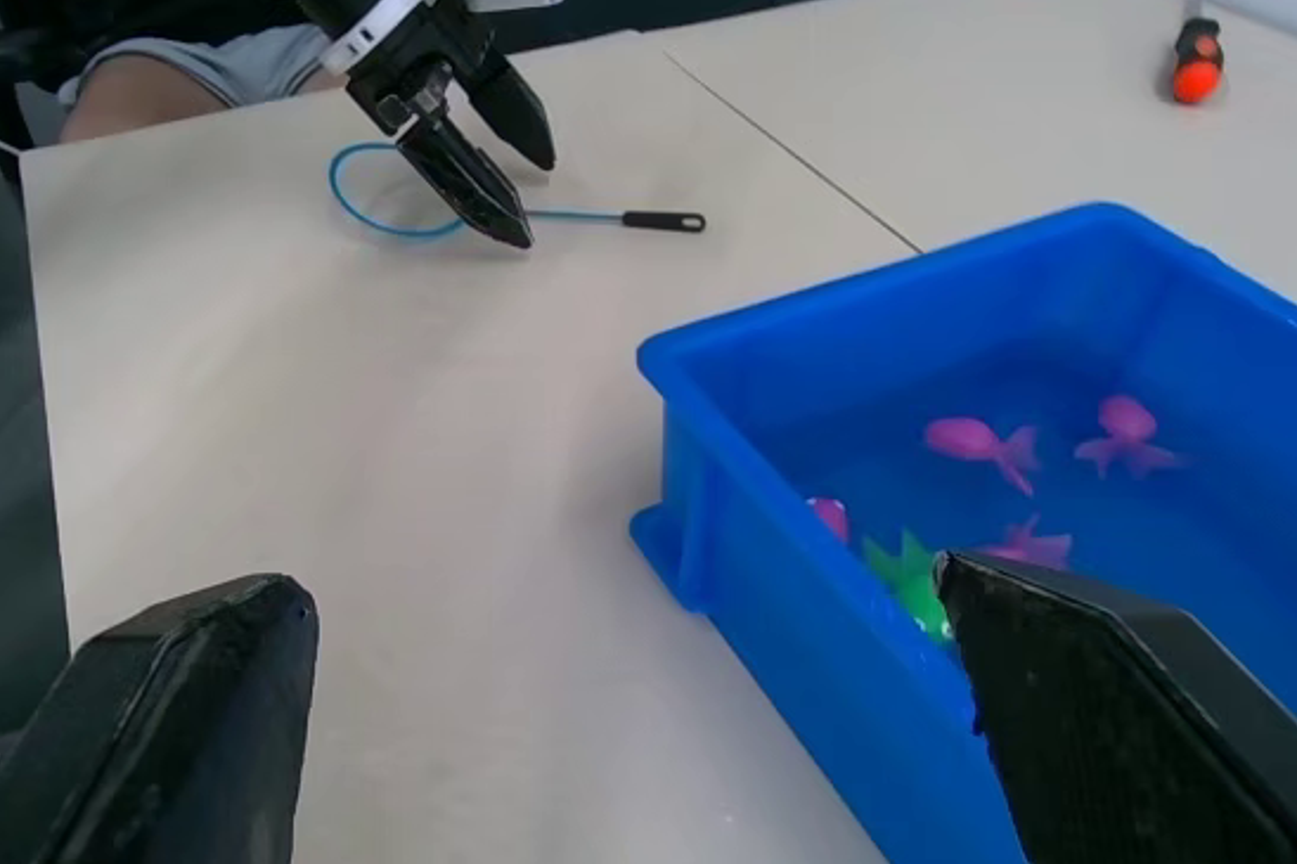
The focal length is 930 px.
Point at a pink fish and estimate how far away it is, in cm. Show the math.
Pixel: (971, 441)
Edges: (944, 419), (1038, 465)
Span in the image = √((1038 − 944)² + (465 − 419)²) = 105 px
Actual span ≈ 3.7 cm
Depth = focal length × actual span ÷ span in the image = 930 × 3.7 ÷ 105 = 32.8 cm
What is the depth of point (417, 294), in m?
0.442
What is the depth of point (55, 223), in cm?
50.4
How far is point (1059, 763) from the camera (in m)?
0.077
